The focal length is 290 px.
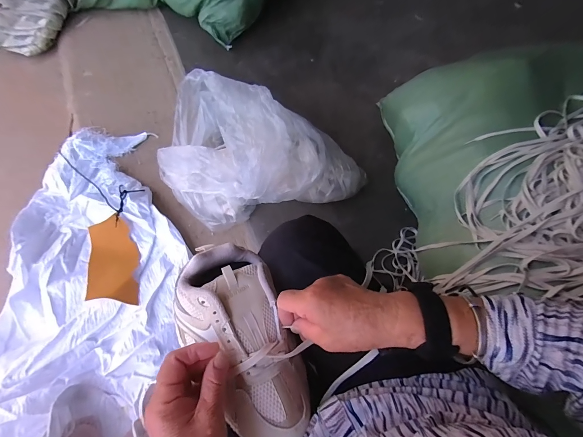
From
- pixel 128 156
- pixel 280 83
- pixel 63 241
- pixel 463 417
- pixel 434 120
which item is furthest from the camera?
pixel 280 83

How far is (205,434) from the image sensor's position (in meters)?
0.24

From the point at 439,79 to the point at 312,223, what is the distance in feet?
1.77

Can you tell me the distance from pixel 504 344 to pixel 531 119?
52.7cm

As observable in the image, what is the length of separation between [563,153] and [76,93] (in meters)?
1.38

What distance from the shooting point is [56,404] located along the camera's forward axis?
612 millimetres

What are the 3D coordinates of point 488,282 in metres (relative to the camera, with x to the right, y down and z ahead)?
(0.365, 0.119, 0.537)

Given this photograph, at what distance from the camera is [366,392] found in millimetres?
322

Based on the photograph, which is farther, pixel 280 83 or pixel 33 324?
pixel 280 83

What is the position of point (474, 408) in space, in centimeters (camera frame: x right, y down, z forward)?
(18.6, 19.3, 29.4)

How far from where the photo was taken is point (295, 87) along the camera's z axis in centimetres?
105.8

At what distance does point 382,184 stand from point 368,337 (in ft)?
2.18

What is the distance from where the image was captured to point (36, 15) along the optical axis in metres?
1.04

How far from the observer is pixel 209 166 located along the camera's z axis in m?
0.70

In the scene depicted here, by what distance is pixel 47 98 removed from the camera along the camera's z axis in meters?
1.06

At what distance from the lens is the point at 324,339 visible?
28.4 cm

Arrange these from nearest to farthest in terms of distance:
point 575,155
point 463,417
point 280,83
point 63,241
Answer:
point 463,417 → point 575,155 → point 63,241 → point 280,83

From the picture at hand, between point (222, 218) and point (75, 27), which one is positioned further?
point (75, 27)

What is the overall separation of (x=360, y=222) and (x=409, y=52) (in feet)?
2.41

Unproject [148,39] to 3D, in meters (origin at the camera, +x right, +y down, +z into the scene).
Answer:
(-0.557, -0.698, 1.130)

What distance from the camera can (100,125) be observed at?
0.95 m

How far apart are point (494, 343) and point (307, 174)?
0.51 meters
